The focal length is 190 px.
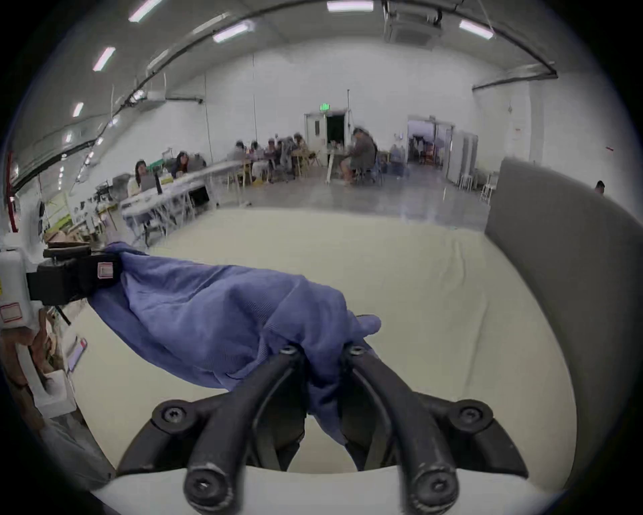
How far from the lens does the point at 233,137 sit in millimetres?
6175

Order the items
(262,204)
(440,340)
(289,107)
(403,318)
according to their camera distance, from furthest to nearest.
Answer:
(289,107)
(262,204)
(403,318)
(440,340)

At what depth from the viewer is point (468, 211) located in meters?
2.940

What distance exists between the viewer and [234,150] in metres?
3.813

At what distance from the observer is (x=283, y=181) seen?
4.504 m

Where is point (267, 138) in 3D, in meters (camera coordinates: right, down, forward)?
(-2.027, -4.476, 6.069)

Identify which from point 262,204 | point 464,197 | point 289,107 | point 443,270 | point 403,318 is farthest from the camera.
point 289,107

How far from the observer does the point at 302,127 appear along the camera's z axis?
18.630 feet

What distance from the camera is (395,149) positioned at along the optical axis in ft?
16.711

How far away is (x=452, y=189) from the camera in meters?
4.368

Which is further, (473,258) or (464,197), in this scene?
(464,197)

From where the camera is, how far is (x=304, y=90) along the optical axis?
4867 millimetres

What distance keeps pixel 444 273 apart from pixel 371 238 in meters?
0.361

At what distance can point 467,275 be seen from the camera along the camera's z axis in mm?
590

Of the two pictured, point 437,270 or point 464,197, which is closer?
point 437,270

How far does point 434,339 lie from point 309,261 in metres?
0.488

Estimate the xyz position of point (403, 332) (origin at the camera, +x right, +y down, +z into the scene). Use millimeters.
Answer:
(206, 188, 429)

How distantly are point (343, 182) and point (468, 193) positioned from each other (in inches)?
147.08

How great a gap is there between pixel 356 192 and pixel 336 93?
172.32 inches

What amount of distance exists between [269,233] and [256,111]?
7.353 meters

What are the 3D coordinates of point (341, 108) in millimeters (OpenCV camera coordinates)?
(670, -4984, 5082)

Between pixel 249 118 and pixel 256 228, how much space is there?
7.357 m

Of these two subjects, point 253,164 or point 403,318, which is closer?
point 403,318
